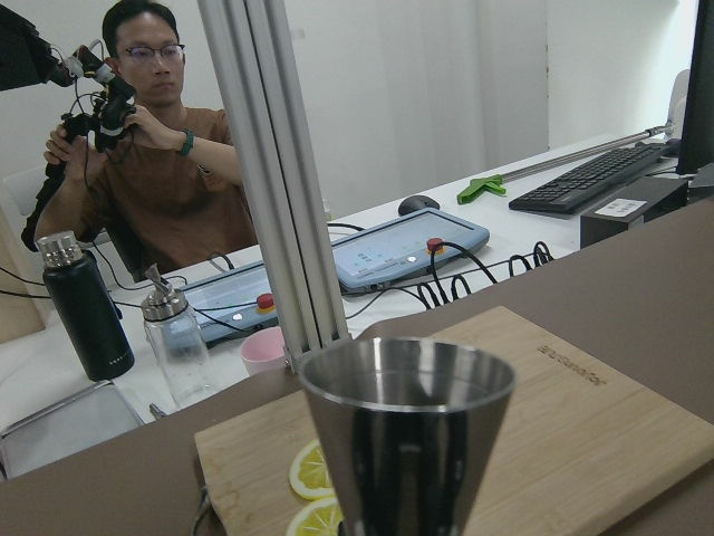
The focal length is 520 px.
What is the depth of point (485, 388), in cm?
16.0
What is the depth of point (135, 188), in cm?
137.8
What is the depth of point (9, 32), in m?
0.82
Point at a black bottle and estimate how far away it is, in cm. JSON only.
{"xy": [73, 279], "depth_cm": 71.5}
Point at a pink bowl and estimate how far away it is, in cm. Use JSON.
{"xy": [261, 351], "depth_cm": 64.9}
